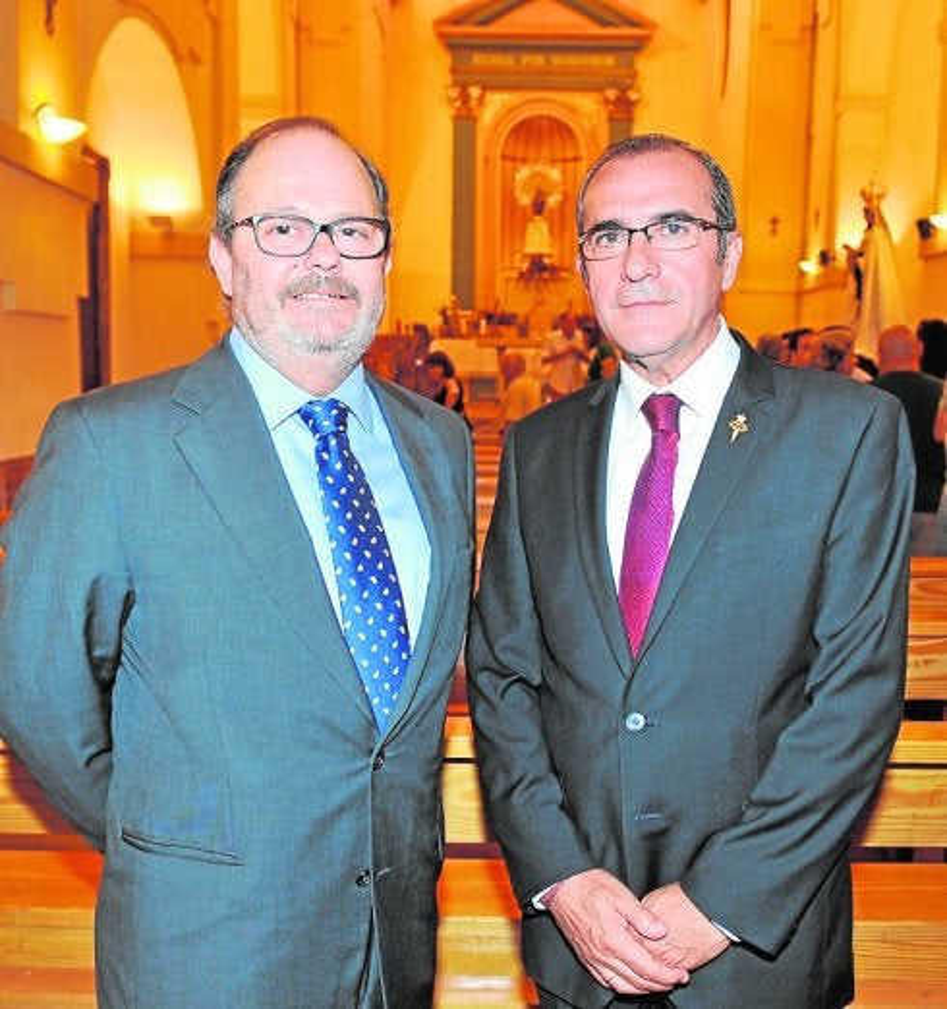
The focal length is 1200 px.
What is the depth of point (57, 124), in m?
6.668
